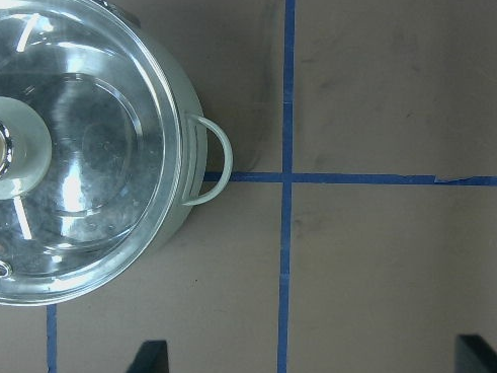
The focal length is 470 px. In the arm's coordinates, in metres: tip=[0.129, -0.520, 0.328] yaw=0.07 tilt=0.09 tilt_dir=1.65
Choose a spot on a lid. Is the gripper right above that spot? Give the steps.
Lid: pixel (64, 133)
Spot straight below the gripper: (285, 229)
Error right in the image ≈ -0.175 m
Error up in the image ≈ 0.091 m
Image right, in the arm's axes = (cos(yaw), sin(yaw)) = (cos(0.07), sin(0.07)) = (0.998, 0.070)
Image up, in the arm's axes = (-sin(yaw), cos(yaw)) = (-0.070, 0.998)
Move = error right × image right + error up × image up = -0.175 × (0.998, 0.070) + 0.091 × (-0.070, 0.998) = (-0.181, 0.079) m
Target = tip + move = (0.129, -0.520) + (-0.181, 0.079) = (-0.052, -0.441) m
Distance to move = √((-0.181)² + 0.079²) = 0.197 m
Lined up (within 0.02 m)? 0.197 ≥ 0.02, so no
